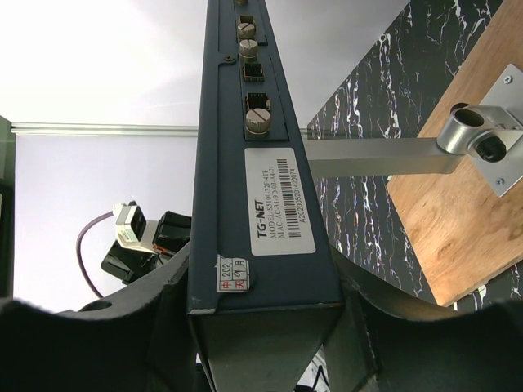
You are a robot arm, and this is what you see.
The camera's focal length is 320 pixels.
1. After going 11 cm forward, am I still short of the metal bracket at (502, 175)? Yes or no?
Yes.
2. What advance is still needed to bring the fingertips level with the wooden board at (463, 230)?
14.2 cm in the pointing direction.
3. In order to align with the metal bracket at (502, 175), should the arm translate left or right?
Going by the photo, right.
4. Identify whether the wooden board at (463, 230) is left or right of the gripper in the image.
Right, judging by the image.
